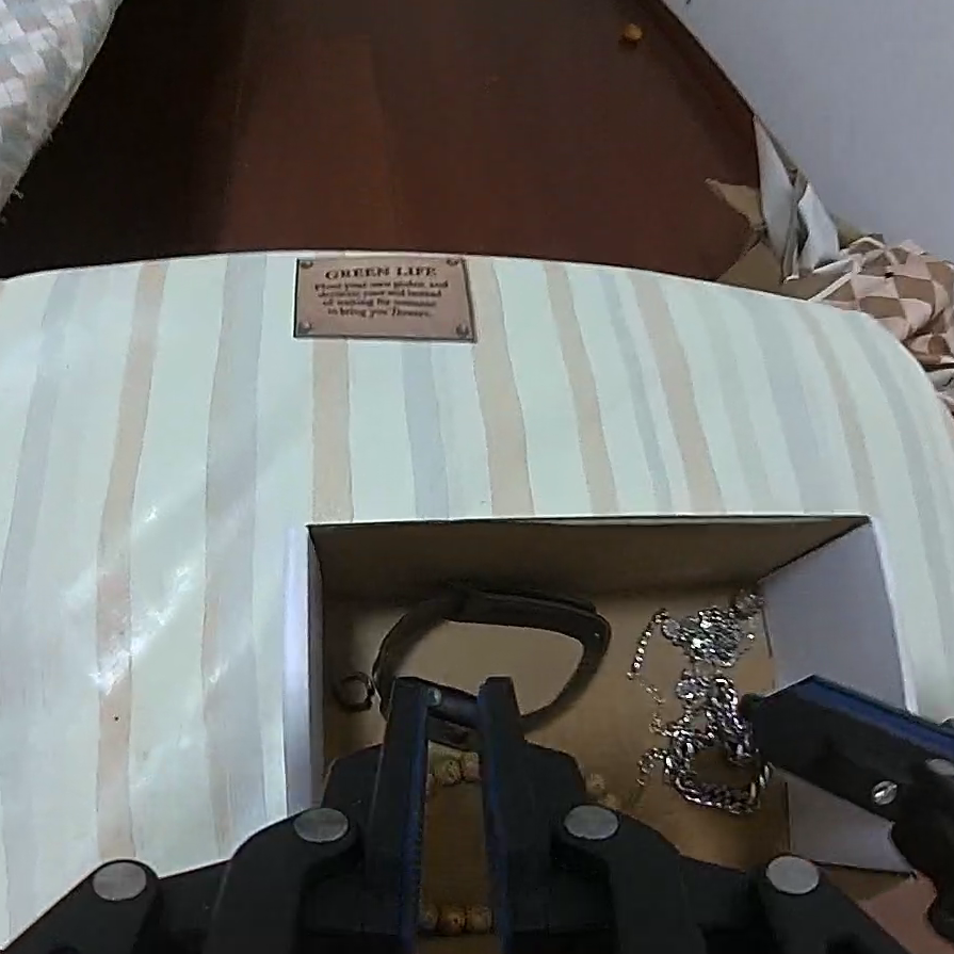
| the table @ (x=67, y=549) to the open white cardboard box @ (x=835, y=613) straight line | 11 inches |
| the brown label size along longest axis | 3 inches |
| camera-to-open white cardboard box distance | 8 inches |
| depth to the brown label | 10 inches |
